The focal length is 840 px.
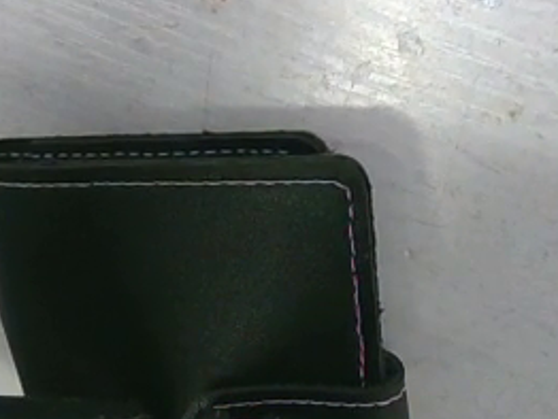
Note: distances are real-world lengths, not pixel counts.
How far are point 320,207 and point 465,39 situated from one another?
0.033 m

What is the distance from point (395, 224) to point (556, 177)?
0.027 m

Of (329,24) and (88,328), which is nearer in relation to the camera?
(329,24)

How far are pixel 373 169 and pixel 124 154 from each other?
4.4 centimetres

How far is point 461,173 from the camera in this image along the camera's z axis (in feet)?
0.443

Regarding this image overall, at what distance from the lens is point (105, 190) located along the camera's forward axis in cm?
14.4

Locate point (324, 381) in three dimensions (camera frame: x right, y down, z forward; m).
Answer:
(0.008, 0.030, 0.145)

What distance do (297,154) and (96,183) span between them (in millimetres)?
35

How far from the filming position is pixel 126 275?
5.87 inches

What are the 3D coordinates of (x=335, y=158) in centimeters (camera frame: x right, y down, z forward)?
(0.9, -0.8, 13.4)

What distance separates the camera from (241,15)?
137 millimetres

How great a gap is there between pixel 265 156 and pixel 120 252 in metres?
0.032

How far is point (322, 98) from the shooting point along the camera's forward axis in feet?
0.453

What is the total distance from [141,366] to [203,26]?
0.062m

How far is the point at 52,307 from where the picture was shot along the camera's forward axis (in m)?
0.157

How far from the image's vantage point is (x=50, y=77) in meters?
0.154

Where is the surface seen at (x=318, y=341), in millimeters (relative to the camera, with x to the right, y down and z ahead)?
(7, 23, 143)

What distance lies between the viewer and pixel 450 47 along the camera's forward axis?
12.8 cm

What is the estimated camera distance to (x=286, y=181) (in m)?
0.134

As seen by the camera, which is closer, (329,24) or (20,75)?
(329,24)
